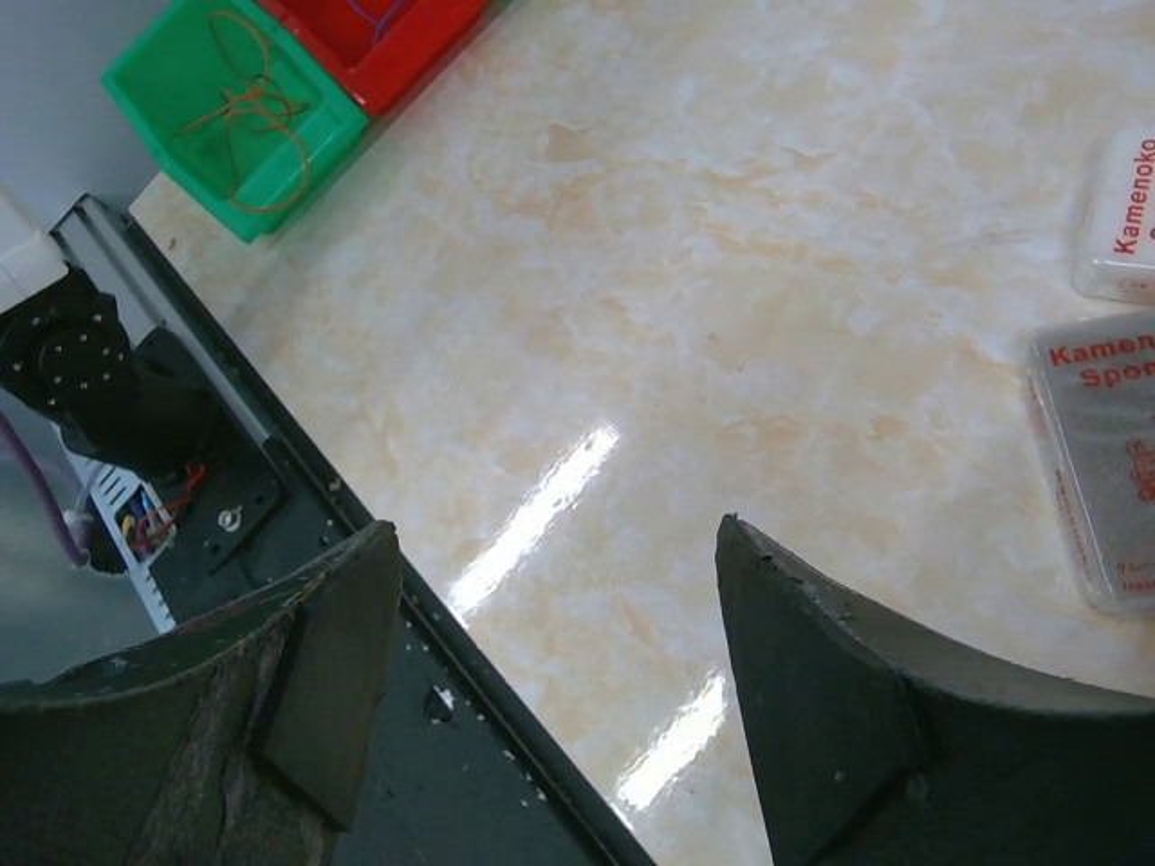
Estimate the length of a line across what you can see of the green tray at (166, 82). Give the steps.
True span ≈ 11.8 cm
Opposite edges: (168, 173), (297, 44)
Span in the image = √((297 - 168)² + (173 - 44)²) = 182 px
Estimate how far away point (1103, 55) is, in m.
0.337
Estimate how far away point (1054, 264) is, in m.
0.315
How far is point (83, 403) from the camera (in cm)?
37.5
